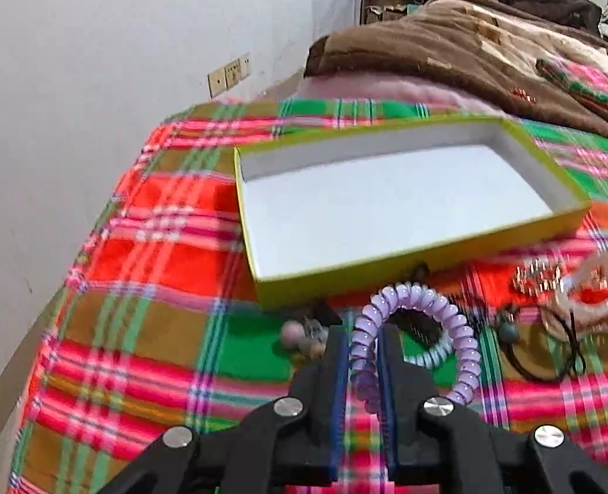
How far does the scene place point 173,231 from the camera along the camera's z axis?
27.4 cm

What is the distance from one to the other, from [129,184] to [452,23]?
2.556 ft

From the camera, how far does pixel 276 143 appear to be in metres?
0.308

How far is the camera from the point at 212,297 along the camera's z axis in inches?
9.27

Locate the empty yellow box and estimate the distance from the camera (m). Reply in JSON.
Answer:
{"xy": [272, 292], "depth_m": 0.211}

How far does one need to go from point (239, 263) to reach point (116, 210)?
0.150m

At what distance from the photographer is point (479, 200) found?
0.281 m

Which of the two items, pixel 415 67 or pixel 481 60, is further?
pixel 481 60

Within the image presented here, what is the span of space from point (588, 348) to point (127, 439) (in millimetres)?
297

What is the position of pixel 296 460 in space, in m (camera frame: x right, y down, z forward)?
(-0.003, 0.047, 0.070)

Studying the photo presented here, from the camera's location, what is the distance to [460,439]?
6.4 cm

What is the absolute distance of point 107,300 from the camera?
0.233 m

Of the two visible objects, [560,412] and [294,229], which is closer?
[560,412]

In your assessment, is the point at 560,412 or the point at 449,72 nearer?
the point at 560,412

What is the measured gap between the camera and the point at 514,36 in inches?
30.11

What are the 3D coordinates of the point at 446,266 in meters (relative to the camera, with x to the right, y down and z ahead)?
(0.097, 0.014, 0.233)

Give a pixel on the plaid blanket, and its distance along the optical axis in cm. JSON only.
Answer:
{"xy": [161, 309], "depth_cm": 22.6}

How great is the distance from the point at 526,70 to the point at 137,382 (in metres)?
0.910

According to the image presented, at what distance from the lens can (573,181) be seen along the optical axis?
0.250 metres

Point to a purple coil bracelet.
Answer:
(413, 339)
